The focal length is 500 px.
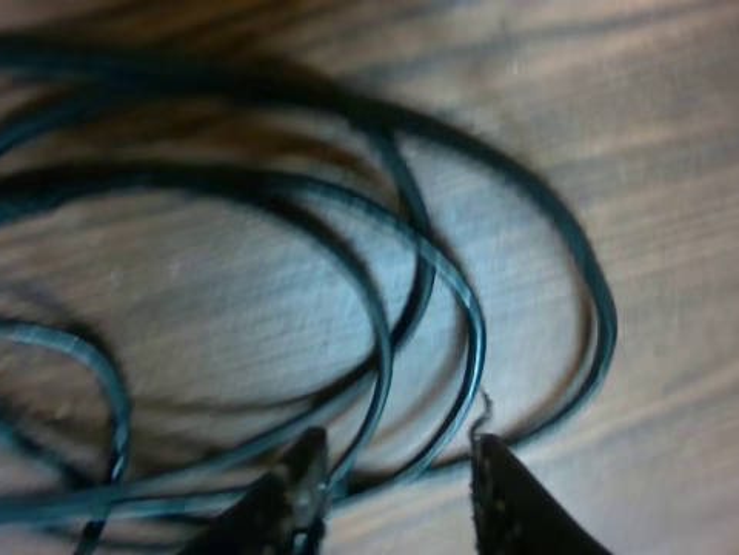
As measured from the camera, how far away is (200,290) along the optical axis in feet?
0.39

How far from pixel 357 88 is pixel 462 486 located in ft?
0.47

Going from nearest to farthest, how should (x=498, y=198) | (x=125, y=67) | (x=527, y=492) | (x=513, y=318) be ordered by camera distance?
(x=527, y=492), (x=125, y=67), (x=498, y=198), (x=513, y=318)

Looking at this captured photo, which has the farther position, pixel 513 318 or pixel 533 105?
pixel 513 318

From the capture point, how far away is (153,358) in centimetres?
13.0

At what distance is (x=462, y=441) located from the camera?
163mm

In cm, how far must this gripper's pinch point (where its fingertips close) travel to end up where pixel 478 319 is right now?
5.0

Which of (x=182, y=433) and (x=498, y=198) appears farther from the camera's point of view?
(x=182, y=433)

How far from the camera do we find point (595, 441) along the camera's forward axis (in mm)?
172

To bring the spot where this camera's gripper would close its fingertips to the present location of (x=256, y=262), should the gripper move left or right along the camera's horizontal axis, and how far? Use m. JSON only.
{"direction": "left", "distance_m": 0.032}

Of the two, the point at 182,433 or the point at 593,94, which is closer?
the point at 593,94

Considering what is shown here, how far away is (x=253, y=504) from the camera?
65mm

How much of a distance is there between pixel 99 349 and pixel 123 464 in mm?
45

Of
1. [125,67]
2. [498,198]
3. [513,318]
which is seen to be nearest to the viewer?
[125,67]

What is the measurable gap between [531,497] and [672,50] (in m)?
0.09

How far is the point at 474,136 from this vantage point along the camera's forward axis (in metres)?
0.10

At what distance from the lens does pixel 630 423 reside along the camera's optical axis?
0.17 m

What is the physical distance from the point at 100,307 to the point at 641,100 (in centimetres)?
13.0

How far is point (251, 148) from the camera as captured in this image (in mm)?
102

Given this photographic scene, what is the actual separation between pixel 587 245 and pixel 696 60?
4.7 cm

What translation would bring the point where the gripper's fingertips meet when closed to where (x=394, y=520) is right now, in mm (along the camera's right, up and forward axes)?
(3, -56, 90)

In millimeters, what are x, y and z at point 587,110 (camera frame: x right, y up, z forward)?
(47, 36, 104)

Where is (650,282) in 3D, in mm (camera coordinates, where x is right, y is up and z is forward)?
(78, -2, 133)

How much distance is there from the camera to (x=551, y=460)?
0.575 feet

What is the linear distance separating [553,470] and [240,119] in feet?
0.52

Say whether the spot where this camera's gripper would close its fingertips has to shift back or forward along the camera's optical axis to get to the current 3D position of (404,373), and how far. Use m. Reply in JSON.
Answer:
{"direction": "forward", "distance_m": 0.048}

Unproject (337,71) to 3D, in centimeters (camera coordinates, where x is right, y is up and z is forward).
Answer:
(-0.6, 3.9, 9.5)
